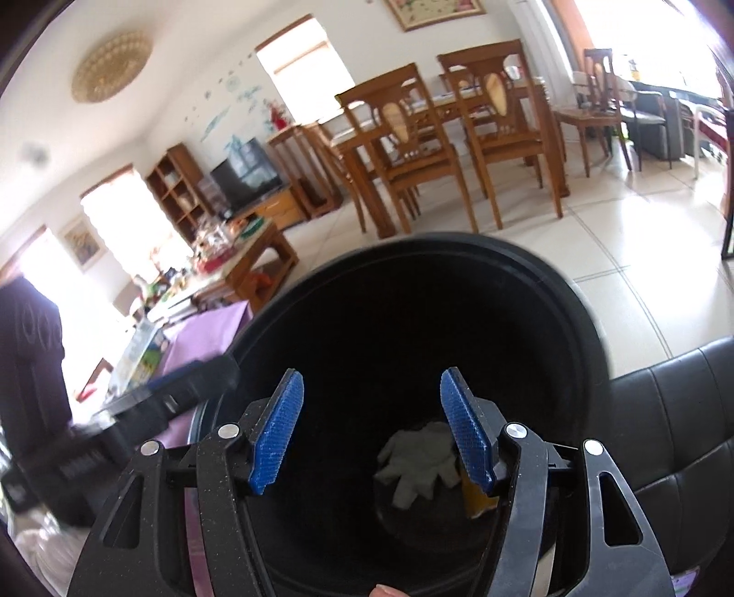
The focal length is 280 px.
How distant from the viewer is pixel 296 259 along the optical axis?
2.384 meters

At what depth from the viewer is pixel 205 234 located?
217.2cm

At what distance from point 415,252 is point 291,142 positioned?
10.915 feet

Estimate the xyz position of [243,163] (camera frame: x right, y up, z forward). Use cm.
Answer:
(-159.1, 183.8, 304.5)

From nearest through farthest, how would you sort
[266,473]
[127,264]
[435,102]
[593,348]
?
[266,473] < [593,348] < [435,102] < [127,264]

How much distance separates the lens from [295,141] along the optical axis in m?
2.699

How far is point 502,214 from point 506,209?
0.212 feet

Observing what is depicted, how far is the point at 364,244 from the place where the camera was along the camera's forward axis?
6.812ft

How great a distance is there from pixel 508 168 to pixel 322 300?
8.119 ft

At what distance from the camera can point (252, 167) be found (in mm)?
3064

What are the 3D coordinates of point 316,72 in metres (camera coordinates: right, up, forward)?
(-0.604, 2.770, 2.461)

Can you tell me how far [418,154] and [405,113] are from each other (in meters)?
0.259

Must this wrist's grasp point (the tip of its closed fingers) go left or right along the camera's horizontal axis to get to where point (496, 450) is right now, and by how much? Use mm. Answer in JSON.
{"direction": "right", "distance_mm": 36}

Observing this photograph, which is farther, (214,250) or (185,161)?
(185,161)

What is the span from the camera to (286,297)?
0.260 m

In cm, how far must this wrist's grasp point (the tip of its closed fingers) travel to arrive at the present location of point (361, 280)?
13.4

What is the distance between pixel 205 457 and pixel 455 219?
6.338 feet

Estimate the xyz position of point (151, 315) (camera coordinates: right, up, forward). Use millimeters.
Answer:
(-2059, -71, 2131)

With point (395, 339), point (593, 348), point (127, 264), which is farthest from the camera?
point (127, 264)

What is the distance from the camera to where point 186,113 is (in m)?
2.738

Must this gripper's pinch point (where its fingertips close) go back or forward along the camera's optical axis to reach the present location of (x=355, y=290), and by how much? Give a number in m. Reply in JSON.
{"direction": "forward", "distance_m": 0.123}

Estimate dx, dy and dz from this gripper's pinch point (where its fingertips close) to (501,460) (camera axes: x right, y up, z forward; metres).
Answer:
(0.037, -0.007, -0.063)

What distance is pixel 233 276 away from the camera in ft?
5.601

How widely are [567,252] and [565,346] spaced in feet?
4.394

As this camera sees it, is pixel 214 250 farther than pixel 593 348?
Yes

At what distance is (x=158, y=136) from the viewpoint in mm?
2938

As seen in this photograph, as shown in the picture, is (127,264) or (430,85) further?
(127,264)
